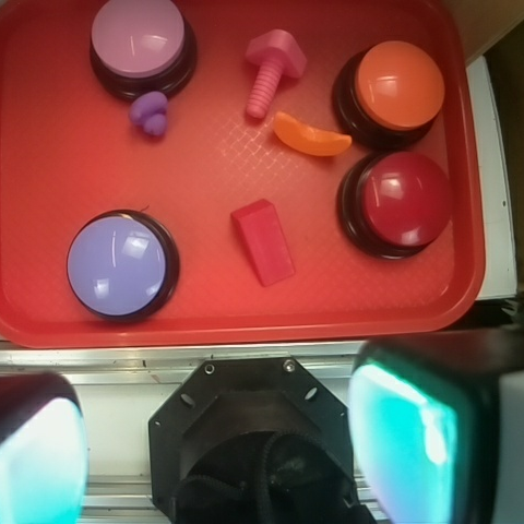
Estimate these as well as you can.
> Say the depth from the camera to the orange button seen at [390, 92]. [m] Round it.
about 0.25m
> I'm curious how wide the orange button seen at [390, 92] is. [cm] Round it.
about 7cm
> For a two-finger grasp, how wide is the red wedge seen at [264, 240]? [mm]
about 31mm
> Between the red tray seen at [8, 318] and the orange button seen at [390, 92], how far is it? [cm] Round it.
about 34cm
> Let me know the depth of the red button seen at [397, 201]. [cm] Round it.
about 26cm
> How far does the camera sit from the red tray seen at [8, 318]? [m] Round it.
about 0.28m
